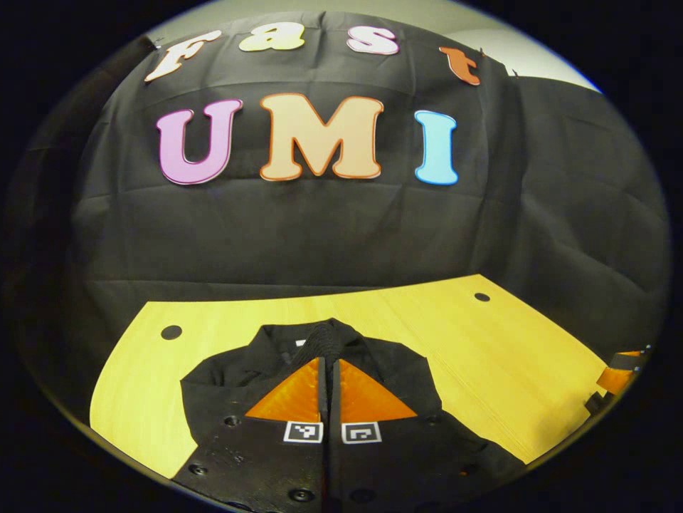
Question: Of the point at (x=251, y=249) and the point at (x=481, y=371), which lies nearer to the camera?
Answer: the point at (x=481, y=371)

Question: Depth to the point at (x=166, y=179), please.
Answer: around 18.8 inches

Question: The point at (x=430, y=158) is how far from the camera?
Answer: around 22.2 inches

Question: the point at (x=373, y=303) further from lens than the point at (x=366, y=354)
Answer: yes

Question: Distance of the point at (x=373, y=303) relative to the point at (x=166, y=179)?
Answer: around 28.0 inches

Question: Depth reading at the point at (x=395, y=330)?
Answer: around 17.3 inches

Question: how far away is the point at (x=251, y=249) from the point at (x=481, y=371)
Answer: around 25.6 inches

